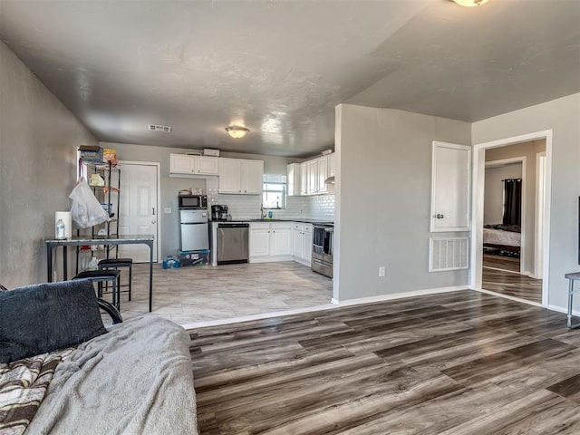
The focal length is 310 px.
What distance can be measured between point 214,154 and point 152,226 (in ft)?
6.38

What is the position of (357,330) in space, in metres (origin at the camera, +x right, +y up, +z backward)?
(0.64, -1.07, -2.95)

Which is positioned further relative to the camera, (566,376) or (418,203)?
(418,203)

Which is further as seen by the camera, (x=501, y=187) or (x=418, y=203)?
(x=501, y=187)

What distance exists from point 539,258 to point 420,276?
101 inches

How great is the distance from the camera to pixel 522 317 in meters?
3.34

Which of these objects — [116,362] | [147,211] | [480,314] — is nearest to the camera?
[116,362]

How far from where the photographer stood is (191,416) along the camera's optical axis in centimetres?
108

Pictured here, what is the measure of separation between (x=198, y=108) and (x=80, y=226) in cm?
199

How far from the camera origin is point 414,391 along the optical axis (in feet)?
6.43

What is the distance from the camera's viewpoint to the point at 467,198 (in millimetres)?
4566

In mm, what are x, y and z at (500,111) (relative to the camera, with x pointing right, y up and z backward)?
(2714, 1360, -4023)

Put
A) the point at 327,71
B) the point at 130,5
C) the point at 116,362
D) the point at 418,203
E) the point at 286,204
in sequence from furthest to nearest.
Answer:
1. the point at 286,204
2. the point at 418,203
3. the point at 327,71
4. the point at 130,5
5. the point at 116,362

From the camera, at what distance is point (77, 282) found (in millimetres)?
1777

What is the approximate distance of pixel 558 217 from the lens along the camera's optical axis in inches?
140

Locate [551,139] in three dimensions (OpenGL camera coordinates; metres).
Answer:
(3.04, 0.91, -3.63)

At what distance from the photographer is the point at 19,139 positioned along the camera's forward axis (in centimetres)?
257

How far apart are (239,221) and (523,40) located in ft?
17.0

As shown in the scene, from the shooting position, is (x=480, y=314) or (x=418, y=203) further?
(x=418, y=203)

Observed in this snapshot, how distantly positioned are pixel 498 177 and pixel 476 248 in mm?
5381

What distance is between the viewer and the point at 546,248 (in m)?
3.65

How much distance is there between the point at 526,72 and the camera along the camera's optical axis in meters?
2.85

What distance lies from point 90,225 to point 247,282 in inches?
88.9
